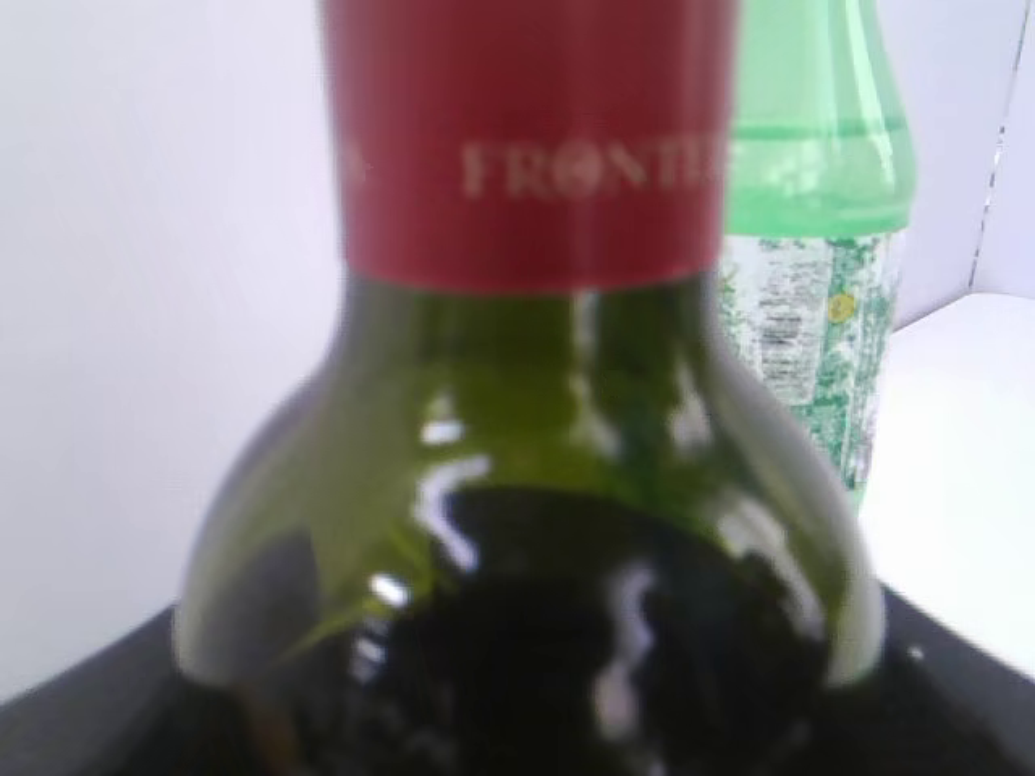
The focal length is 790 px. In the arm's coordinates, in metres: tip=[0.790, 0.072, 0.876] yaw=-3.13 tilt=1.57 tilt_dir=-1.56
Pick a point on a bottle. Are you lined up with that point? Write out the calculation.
Bottle: at (820, 157)
Going straight down, the gripper lands: below the picture
Gap right in the picture: about 0.048 m
Gap up in the picture: about 0.056 m
Picture right, in the arm's axes = (cos(yaw), sin(yaw)) = (cos(-3.13), sin(-3.13)) = (-1.000, -0.012)
Picture up, in the arm's axes = (-sin(yaw), cos(yaw)) = (0.012, -1.000)
Move = gap right * picture right + gap up * picture up = 0.048 * (-1.000, -0.012) + 0.056 * (0.012, -1.000) = (-0.047, -0.057) m
Target = tip + move = (0.790, 0.072) + (-0.047, -0.057) = (0.743, 0.015) m
Length of the move = sqrt((-0.047)^2 + (-0.057)^2) = 0.074 m
Lined up (within 0.02 m)? 0.074 >= 0.02, so no
